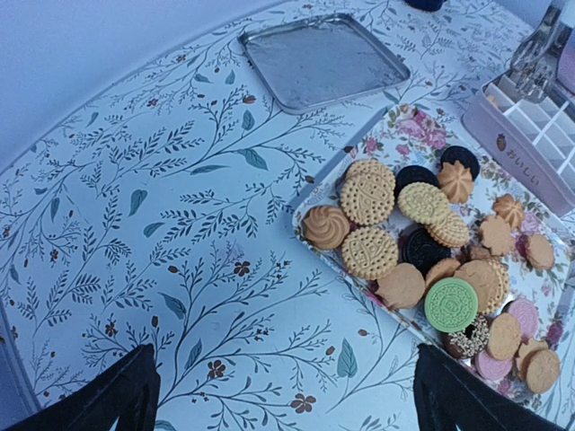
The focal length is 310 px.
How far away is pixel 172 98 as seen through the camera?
0.354 meters

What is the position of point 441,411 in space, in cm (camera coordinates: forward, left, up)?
(7.5, -5.0, -6.4)

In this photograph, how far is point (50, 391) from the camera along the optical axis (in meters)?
0.206

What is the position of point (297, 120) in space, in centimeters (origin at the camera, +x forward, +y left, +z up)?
(33.1, -1.5, 10.1)

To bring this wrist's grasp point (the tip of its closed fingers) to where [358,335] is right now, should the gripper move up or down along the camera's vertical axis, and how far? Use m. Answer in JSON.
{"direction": "down", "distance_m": 0.051}

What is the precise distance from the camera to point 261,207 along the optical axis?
28.6 cm

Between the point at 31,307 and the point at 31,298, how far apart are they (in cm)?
1.0

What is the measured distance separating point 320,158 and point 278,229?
0.088 metres

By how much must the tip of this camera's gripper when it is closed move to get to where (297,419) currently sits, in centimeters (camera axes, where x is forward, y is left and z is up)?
(11.3, -1.0, -11.5)

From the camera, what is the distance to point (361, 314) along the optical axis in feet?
0.794

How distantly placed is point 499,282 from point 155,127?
0.394 metres

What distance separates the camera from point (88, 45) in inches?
12.70

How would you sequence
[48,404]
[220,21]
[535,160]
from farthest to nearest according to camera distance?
[220,21], [535,160], [48,404]

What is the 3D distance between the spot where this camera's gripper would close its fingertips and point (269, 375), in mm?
153

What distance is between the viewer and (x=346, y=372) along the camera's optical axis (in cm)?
22.2

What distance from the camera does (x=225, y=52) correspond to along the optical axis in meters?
0.390

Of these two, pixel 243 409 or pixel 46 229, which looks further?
pixel 46 229

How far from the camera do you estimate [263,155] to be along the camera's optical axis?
0.311m

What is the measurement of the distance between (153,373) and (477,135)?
0.388 m

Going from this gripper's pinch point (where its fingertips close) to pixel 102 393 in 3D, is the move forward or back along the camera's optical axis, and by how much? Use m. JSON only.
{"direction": "back", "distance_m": 0.034}

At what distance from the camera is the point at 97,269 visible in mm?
261

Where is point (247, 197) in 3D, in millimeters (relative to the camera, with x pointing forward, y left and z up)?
(291, 35, 14)

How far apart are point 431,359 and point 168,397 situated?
225 mm

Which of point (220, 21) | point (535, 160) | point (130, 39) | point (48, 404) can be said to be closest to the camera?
point (48, 404)

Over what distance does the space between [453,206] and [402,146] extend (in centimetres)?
8.4

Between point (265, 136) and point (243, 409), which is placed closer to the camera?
point (243, 409)
